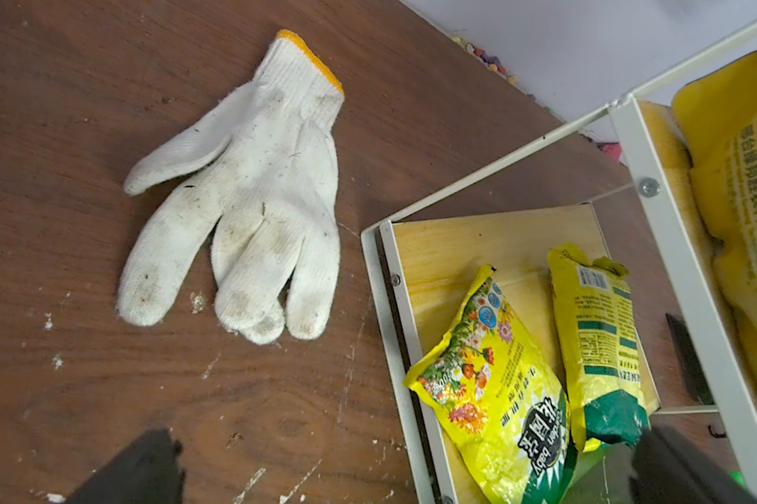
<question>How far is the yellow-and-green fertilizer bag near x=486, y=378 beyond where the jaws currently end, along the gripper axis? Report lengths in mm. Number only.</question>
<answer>147</answer>
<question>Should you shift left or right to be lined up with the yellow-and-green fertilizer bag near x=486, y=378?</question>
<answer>right</answer>
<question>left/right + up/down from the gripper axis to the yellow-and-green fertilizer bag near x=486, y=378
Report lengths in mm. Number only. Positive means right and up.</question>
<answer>[53, -143]</answer>
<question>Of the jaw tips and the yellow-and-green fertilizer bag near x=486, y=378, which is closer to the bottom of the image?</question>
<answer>the jaw tips</answer>
